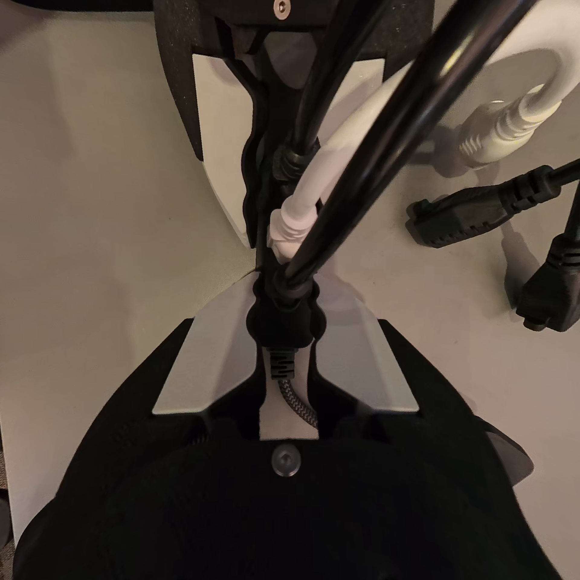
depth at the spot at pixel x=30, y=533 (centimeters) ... 15
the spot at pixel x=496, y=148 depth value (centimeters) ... 12
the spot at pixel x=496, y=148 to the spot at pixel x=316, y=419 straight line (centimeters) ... 19
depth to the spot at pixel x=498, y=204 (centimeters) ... 13
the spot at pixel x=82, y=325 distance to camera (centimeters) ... 17
